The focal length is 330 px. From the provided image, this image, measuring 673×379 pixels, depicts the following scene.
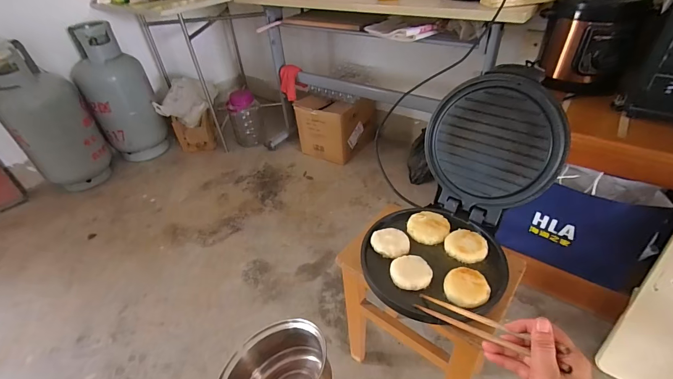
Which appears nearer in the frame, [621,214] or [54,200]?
[621,214]

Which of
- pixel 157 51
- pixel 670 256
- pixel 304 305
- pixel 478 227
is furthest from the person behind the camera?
pixel 157 51

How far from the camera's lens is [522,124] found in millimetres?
583

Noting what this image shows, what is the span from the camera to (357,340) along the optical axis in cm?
83.9

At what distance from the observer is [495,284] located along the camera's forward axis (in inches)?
21.42

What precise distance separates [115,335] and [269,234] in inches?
23.06

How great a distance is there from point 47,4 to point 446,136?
2.077 metres

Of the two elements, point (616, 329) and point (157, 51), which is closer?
point (616, 329)

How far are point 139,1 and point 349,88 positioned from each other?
1.056 m

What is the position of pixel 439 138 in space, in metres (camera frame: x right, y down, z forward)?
(0.211, -0.105, 0.685)

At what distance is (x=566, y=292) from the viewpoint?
0.969 metres

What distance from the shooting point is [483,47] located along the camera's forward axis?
1.048 m

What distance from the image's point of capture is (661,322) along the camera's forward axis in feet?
2.518

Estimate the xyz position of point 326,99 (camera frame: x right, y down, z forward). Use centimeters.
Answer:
(-4.9, -44.4, 165.3)

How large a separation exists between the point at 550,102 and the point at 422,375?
72.3 cm

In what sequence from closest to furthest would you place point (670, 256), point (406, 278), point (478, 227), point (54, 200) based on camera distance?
1. point (406, 278)
2. point (478, 227)
3. point (670, 256)
4. point (54, 200)

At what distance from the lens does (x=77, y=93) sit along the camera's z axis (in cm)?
157.5

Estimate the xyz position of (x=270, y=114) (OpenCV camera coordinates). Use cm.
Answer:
(-48.1, -54.2, 242.6)

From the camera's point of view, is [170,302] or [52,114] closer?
[170,302]

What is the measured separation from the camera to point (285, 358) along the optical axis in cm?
52.7

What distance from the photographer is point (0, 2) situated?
150.6 centimetres

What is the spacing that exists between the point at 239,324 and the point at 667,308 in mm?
1099

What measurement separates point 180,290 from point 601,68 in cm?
143.1
